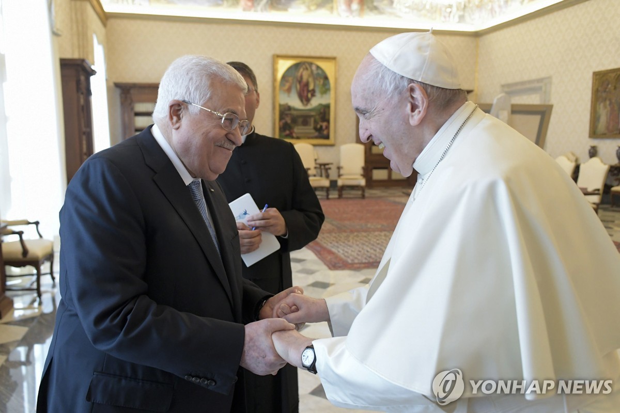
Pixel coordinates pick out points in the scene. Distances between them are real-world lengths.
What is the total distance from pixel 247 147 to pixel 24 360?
8.52ft

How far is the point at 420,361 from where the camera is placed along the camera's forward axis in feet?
4.06

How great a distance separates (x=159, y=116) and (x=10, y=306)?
172 inches

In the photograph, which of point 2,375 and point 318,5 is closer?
point 2,375

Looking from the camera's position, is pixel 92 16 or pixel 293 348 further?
pixel 92 16

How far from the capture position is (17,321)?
184 inches

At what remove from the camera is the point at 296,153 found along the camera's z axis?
9.68ft

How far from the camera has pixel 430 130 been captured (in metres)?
1.61

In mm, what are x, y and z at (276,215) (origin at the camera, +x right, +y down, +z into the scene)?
(-180, 45, 2645)

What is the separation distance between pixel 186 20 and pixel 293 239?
45.3 ft

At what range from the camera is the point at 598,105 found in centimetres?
1236

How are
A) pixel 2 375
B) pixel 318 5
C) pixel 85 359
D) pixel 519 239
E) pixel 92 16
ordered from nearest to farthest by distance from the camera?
pixel 519 239
pixel 85 359
pixel 2 375
pixel 92 16
pixel 318 5

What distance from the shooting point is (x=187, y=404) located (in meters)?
1.59

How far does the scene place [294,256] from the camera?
7668 mm

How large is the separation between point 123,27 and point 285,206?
13641 mm

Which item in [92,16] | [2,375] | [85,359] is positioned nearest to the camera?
[85,359]

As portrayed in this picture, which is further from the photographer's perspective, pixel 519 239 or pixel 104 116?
pixel 104 116

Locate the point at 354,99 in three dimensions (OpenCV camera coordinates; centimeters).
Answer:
(15, -36, 168)

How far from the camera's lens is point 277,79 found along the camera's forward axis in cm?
1549

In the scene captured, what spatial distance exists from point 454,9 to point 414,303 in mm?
15920

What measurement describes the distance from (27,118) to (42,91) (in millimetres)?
500

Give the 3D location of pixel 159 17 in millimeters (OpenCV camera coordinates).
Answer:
(-4404, -5556, 14594)

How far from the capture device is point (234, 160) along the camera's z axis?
2.88 metres
